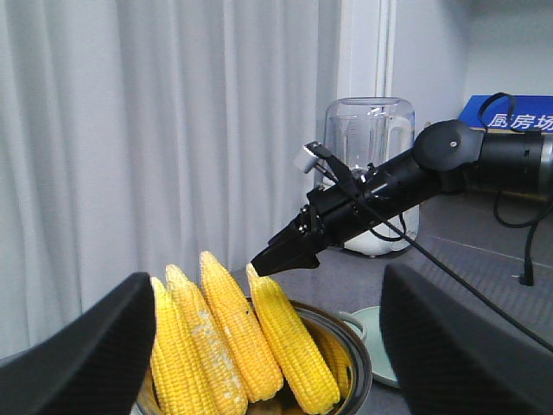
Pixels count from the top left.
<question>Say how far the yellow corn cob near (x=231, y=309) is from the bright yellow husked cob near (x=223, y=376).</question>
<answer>7.5 centimeters</answer>
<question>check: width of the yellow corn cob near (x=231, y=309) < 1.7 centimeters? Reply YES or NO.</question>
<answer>NO</answer>
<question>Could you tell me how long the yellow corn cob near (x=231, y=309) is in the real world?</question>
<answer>18.1 centimeters</answer>
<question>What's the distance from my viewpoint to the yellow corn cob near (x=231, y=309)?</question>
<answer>49.9 centimeters</answer>
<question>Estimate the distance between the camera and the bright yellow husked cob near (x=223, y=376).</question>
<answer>44.9 centimeters</answer>
